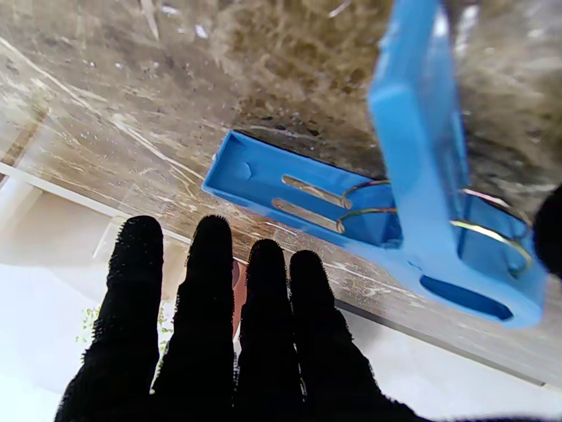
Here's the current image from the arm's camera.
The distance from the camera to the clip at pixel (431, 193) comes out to 0.08 m.
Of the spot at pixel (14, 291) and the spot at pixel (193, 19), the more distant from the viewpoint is the spot at pixel (14, 291).
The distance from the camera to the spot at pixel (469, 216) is 0.11 m.
